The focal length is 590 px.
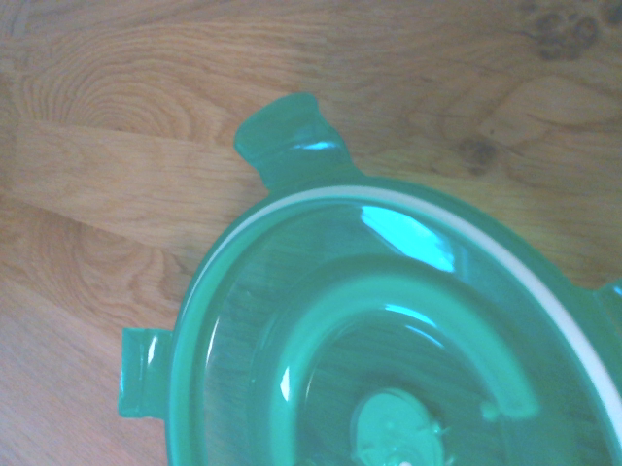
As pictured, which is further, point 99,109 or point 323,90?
point 99,109

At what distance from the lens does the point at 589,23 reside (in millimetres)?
148

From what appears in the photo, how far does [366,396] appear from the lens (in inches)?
7.49

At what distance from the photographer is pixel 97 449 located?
0.997ft

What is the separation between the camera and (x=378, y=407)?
186mm

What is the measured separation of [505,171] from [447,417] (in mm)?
72

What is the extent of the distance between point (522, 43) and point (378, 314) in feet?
0.289

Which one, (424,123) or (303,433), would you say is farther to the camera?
(303,433)

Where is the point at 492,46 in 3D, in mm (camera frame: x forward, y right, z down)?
(164, 50, -50)

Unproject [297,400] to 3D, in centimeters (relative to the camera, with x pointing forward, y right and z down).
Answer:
(21.0, -0.5, 6.2)

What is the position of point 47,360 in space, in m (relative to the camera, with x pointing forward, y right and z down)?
(0.340, -0.152, 0.076)

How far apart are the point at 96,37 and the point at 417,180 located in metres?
0.208

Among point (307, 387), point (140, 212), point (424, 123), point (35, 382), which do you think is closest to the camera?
point (424, 123)

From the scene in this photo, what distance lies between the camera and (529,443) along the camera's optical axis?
0.510 feet

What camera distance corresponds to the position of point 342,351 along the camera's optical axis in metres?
0.197

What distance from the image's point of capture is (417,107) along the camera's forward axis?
180 millimetres

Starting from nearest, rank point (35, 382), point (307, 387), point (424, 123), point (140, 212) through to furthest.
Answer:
point (424, 123) < point (307, 387) < point (140, 212) < point (35, 382)

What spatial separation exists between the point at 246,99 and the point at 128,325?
0.421 ft

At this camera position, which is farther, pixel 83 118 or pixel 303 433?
pixel 83 118

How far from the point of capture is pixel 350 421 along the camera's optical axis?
0.641ft

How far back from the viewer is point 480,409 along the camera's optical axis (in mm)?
164

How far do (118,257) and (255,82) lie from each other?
121 mm

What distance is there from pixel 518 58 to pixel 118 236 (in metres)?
0.207
